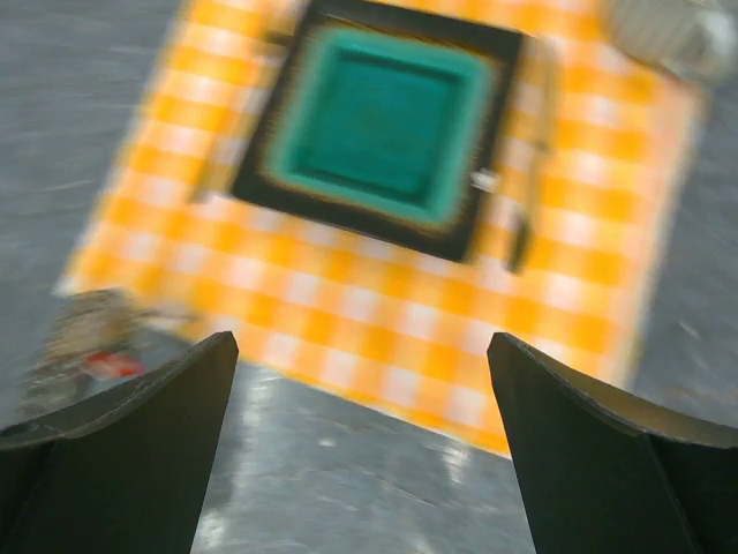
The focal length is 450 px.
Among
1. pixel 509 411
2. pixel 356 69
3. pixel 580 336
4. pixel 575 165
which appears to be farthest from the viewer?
pixel 356 69

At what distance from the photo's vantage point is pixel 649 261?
34.4 centimetres

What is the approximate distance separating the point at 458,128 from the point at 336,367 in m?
0.219

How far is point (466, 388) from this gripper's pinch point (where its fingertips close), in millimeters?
213

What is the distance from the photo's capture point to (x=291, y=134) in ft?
1.270

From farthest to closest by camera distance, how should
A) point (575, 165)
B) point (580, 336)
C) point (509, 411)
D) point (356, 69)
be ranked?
point (356, 69), point (575, 165), point (580, 336), point (509, 411)

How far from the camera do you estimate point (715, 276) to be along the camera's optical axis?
34.1 centimetres

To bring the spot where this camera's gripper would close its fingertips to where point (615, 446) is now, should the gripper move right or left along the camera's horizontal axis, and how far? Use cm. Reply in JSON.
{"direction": "right", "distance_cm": 4.3}

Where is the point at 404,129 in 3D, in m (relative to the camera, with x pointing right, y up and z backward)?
(0.031, 0.125, -0.380)

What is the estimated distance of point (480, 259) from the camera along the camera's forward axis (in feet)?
1.176

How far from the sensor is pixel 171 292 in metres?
0.379

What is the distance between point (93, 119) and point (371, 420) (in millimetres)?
385

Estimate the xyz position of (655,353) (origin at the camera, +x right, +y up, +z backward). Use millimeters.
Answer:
(216, -56, -335)

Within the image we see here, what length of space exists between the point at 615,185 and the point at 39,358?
19.92 inches

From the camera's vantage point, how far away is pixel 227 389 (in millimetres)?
143

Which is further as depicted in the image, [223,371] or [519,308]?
[519,308]

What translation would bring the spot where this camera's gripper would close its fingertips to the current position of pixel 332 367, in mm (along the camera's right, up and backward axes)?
(-25, -49, -203)

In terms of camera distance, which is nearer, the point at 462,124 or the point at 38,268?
the point at 462,124

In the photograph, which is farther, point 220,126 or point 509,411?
point 220,126

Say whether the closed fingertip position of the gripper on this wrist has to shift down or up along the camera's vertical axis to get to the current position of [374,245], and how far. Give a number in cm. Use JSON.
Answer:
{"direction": "up", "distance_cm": 4.8}

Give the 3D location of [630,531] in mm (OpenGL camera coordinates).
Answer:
(42, -41, -72)

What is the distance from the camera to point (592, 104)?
14.74 inches

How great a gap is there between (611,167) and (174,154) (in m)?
0.377

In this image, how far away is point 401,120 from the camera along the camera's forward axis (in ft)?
1.254

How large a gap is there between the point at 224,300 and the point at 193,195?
0.102 m

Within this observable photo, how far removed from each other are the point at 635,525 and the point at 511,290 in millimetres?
292

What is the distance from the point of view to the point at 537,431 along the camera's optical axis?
0.350ft
